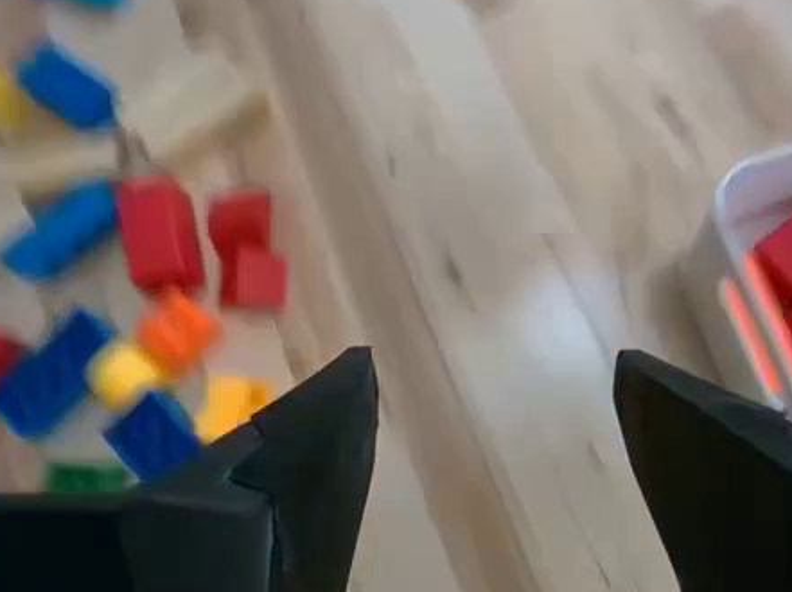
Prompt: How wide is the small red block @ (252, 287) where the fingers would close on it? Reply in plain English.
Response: About 3.4 centimetres.

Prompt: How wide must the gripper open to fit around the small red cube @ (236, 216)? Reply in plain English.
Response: Maybe 3.6 centimetres.

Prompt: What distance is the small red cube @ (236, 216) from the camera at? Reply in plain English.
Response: About 32.4 centimetres from the camera.

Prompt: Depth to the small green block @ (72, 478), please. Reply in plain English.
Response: It's about 28.6 centimetres away.

